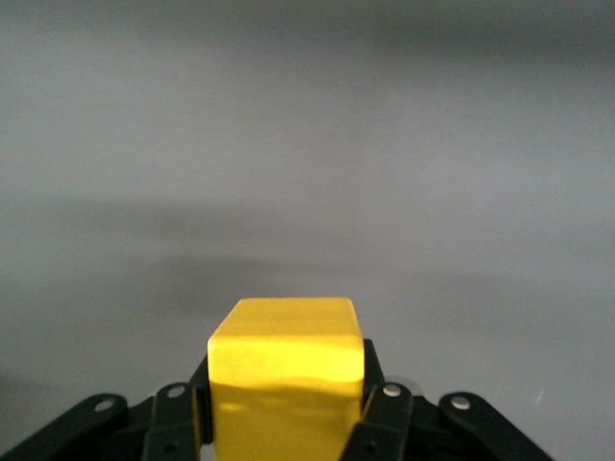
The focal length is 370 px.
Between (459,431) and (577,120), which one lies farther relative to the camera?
(577,120)

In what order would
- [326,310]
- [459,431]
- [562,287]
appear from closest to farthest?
1. [459,431]
2. [326,310]
3. [562,287]

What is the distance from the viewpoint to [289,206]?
1.096 feet

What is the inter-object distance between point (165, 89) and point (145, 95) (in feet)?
0.061

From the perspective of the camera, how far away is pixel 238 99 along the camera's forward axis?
1.031ft

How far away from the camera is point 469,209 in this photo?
330 mm

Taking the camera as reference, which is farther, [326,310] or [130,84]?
[130,84]

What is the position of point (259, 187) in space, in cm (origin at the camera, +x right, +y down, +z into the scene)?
(-4.5, -3.9, 33.1)

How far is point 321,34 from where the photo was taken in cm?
30.1

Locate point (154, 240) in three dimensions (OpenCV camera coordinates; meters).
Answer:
(-0.145, 0.008, 0.346)

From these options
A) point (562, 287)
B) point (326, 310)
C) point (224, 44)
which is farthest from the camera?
point (562, 287)

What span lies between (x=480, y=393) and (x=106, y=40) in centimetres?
47.6

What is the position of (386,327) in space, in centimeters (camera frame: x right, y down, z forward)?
(7.4, 9.2, 35.9)

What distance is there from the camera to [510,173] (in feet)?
1.056

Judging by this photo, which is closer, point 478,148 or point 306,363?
point 306,363

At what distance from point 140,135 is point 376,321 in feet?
0.899

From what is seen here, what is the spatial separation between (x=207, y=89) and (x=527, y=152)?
27.9cm

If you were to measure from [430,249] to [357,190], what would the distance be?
3.38 inches

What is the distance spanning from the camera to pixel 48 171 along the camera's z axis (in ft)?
1.095

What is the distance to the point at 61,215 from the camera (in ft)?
1.125

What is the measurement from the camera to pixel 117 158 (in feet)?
1.080

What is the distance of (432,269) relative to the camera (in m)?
0.344

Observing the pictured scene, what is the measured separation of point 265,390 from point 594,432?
434 millimetres
